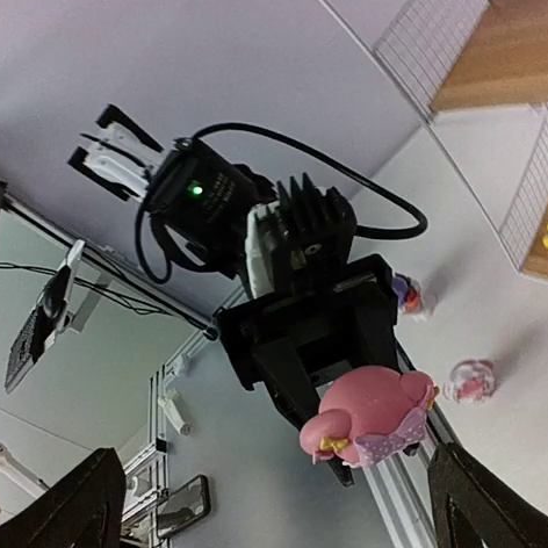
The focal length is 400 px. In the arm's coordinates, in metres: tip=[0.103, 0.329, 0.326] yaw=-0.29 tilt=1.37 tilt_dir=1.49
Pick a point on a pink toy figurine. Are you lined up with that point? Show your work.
Pink toy figurine: pixel (370, 417)
Going straight down, the gripper lands at: (543, 518)
Offset right in the image ≈ 0.001 m
Offset up in the image ≈ 0.032 m
Image right, in the arm's axes = (cos(yaw), sin(yaw)) = (cos(-0.29), sin(-0.29)) = (0.958, -0.286)
Image up, in the arm's axes = (-sin(yaw), cos(yaw)) = (0.286, 0.958)
Move = offset right · image right + offset up · image up = 0.001 · (0.958, -0.286) + 0.032 · (0.286, 0.958) = (0.010, 0.030) m
Target = tip + move = (0.103, 0.329) + (0.010, 0.030) = (0.113, 0.359) m
Length of the move = √(0.010² + 0.030²) = 0.032 m
Lined up (within 0.02 m)? 0.032 ≥ 0.02, so no
